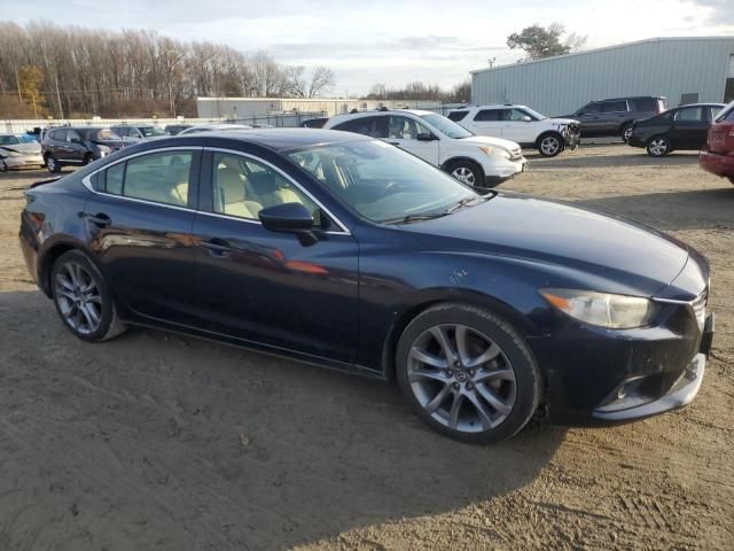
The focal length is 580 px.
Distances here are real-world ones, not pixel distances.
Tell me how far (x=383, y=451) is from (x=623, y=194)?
9.42 m

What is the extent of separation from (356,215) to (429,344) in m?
0.83

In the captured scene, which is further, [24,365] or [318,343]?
[24,365]

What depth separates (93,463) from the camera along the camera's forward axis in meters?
2.98

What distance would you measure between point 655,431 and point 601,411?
63 cm

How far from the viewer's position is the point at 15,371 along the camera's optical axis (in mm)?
4062

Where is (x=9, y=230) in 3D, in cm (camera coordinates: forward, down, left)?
(964, -75, 593)

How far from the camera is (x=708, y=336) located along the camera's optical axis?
9.93ft

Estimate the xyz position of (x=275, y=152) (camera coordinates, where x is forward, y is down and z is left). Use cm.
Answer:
(359, -76, 56)

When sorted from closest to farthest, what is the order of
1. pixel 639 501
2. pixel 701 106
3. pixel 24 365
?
pixel 639 501 < pixel 24 365 < pixel 701 106

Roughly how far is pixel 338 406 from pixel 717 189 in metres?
10.3

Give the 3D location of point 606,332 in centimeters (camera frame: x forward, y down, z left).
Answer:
(260, 25, -107)

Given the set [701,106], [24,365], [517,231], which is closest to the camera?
[517,231]

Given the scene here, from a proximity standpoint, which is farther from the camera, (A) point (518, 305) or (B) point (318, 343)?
(B) point (318, 343)

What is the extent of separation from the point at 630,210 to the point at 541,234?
6807 millimetres

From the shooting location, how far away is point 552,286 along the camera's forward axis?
2680 mm

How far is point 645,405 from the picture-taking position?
107 inches

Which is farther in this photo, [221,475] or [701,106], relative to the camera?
[701,106]

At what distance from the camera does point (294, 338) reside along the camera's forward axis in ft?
11.3

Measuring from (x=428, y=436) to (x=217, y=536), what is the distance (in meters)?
1.18

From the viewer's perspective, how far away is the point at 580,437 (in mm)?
3062

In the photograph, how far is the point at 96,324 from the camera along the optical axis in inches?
173

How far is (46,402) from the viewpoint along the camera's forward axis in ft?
11.9
